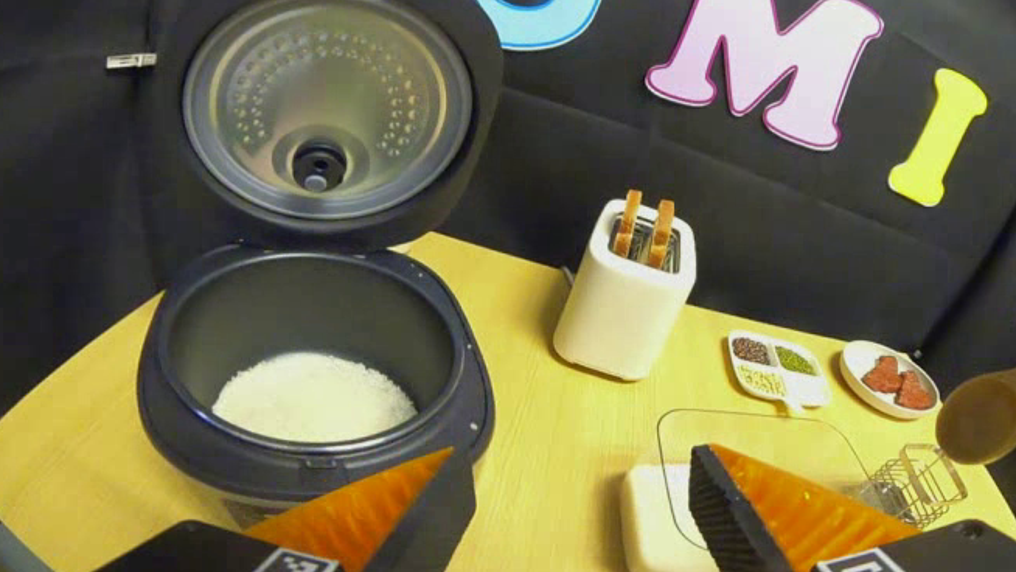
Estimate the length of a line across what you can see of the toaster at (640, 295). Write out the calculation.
True span ≈ 12.5 cm
Endpoints: (575, 272), (680, 310)
Span in pixels = √((680 − 575)² + (310 − 272)²) = 112 px
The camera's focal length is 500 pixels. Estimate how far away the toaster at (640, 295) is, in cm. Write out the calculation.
Depth = focal length × true span ÷ span in pixels = 500 × 12.5 ÷ 112 = 55.8 cm
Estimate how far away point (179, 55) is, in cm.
21.9
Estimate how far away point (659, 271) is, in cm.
51.9
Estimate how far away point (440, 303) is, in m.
0.363
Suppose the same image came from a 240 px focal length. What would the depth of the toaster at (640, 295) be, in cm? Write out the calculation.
Depth = focal length × true span ÷ span in pixels = 240 × 12.5 ÷ 112 = 26.8 cm
